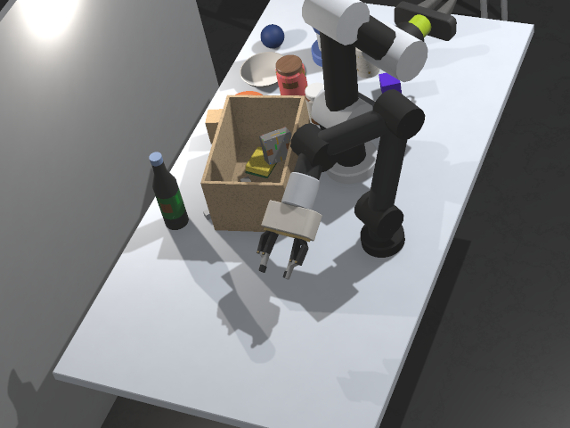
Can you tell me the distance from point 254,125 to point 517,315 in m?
1.105

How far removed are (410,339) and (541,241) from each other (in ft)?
4.289

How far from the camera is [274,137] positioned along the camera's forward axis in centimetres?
319.6

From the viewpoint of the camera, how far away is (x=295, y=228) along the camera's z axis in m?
2.867

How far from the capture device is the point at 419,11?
121.20 inches

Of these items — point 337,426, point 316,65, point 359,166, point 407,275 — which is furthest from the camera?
point 316,65

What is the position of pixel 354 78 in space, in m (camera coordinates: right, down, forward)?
(0.163, -0.314, 3.019)

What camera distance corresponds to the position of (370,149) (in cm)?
322.8

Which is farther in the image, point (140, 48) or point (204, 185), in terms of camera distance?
point (140, 48)

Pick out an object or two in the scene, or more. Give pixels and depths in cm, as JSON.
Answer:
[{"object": "box", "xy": [275, 145], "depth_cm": 320.6}, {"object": "bowl", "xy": [260, 69], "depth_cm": 353.9}]

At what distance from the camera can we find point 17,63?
311.7 cm

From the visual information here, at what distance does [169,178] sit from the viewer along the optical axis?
10.147ft

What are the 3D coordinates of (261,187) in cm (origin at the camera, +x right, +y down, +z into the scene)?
(-5.5, -6.1, 302.7)

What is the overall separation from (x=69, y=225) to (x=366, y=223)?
2.999 ft

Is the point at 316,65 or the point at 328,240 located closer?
the point at 328,240

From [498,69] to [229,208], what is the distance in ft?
2.742

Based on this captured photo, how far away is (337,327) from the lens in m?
2.922

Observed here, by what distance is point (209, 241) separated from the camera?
3.158m
